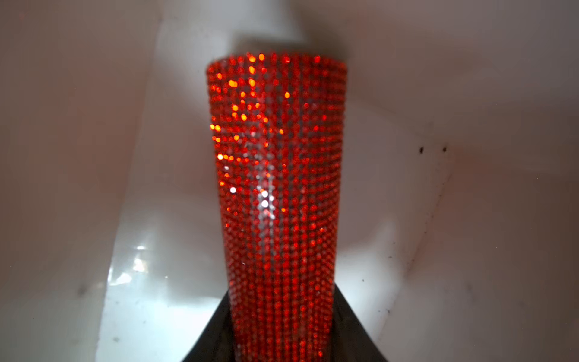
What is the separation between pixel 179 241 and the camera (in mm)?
90

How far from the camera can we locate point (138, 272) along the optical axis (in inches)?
3.49

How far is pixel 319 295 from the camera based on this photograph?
2.63 inches

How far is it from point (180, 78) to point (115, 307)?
0.10 metres

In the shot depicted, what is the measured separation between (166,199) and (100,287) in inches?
1.82

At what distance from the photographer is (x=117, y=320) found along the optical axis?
3.62 inches

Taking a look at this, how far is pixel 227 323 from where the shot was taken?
71mm

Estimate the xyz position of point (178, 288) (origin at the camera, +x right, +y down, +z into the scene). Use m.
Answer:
(-0.050, 0.049, 0.097)

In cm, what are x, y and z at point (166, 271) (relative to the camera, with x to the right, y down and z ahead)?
(-5.4, 4.0, 9.2)

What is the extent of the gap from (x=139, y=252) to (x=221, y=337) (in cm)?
5.0

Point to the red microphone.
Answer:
(275, 188)

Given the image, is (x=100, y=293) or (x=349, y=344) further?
(x=100, y=293)

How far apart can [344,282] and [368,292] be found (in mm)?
18

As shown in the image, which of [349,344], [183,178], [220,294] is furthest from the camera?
[220,294]

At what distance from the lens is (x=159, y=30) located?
0.06 metres

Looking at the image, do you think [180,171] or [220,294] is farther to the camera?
[220,294]

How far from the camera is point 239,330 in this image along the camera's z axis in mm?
69

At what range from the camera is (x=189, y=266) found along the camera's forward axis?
9.5 cm
